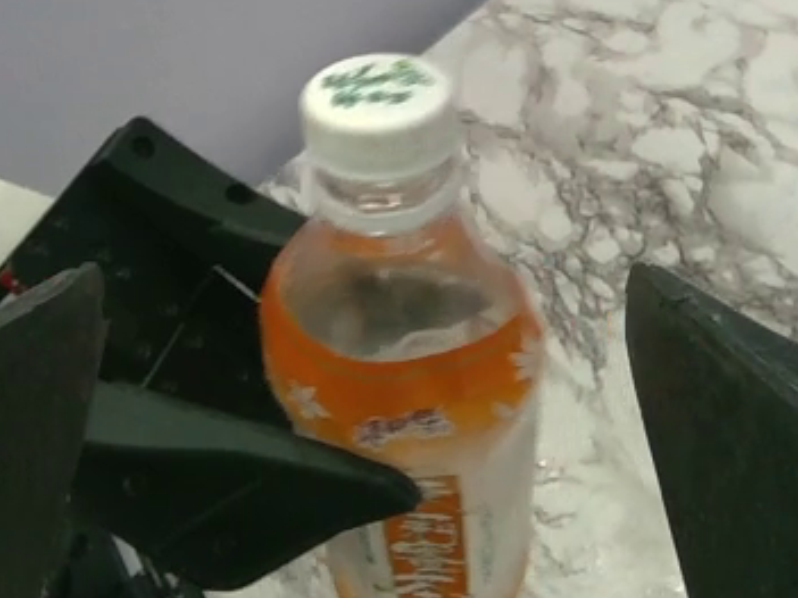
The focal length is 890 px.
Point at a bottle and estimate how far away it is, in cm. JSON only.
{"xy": [401, 330], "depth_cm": 18.1}
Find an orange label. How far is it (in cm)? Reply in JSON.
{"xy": [426, 540], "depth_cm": 22.8}
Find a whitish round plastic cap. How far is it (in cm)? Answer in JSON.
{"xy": [380, 121], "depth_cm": 15.9}
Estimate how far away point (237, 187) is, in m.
0.27
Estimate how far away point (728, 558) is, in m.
0.10
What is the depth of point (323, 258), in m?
0.18
